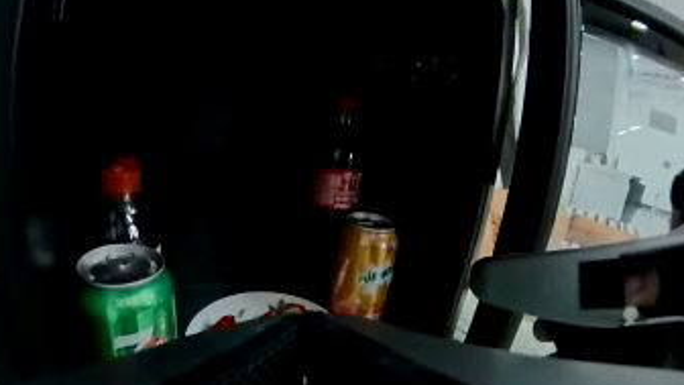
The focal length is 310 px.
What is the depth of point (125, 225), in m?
0.21
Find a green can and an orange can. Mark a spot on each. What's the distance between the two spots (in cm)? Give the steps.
Green can: at (127, 292), depth: about 14.8 cm
Orange can: at (367, 249), depth: about 28.6 cm
Offset across the image: about 16.1 cm
Depth offset = 28.6 - 14.8 = 13.8 cm
Total distance = sqrt(offset across the image^2 + depth offset^2) = sqrt(16.1^2 + 13.8^2) = 21.2 cm
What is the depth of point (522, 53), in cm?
24.6
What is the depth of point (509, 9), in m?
0.24
